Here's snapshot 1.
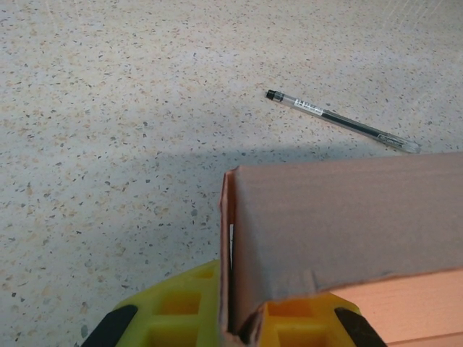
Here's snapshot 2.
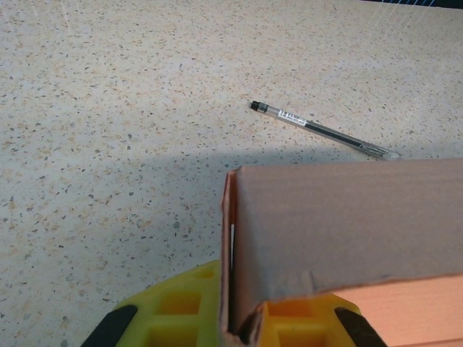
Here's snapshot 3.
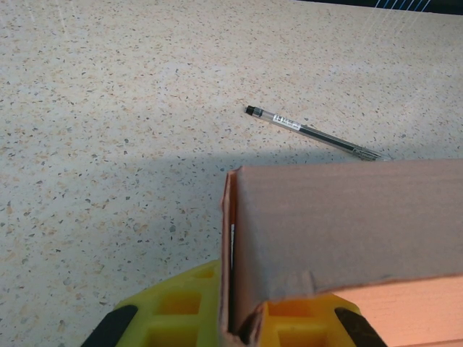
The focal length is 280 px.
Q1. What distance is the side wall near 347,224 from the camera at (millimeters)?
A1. 70 millimetres

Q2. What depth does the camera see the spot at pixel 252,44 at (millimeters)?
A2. 339 millimetres

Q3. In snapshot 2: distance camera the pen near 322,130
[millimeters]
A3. 257 millimetres

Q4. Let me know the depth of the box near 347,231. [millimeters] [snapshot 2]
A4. 57 millimetres

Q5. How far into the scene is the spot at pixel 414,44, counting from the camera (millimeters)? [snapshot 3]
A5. 427 millimetres

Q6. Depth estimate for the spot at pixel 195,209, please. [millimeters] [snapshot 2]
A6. 197 millimetres

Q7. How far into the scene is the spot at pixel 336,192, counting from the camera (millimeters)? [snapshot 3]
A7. 79 millimetres

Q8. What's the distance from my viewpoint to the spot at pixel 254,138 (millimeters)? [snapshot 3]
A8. 252 millimetres

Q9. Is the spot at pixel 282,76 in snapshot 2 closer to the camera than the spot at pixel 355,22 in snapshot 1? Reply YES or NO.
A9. YES

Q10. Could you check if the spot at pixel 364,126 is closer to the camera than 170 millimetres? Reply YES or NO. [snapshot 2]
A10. NO

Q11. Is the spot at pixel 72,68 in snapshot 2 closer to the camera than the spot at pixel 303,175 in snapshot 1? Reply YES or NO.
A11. NO

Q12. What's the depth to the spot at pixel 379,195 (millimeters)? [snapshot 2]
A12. 65 millimetres

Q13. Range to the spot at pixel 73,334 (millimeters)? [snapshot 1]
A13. 138 millimetres

